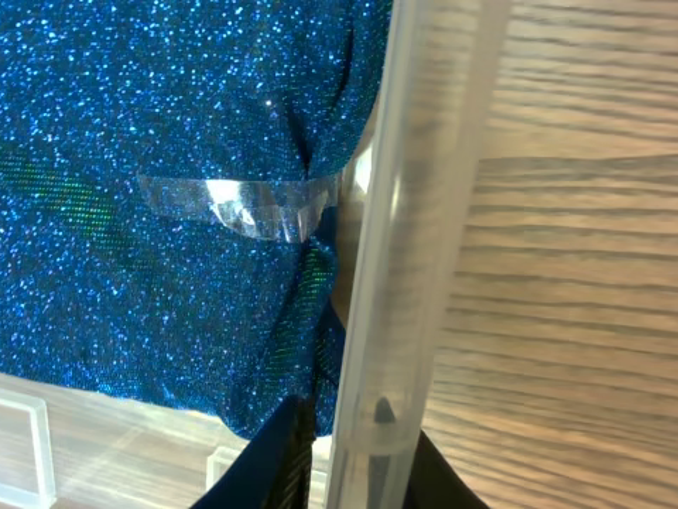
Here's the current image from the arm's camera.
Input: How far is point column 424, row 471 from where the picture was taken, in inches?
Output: Roughly 2.4 in.
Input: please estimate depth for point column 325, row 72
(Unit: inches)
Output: Maybe 6.6 in.
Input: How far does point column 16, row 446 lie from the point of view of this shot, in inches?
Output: 10.6 in or so.
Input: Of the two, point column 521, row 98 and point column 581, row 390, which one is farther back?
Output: I'd go with point column 581, row 390.
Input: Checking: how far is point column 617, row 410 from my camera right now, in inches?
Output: Depth: 7.4 in.
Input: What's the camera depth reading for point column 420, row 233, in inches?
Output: Roughly 7.2 in.
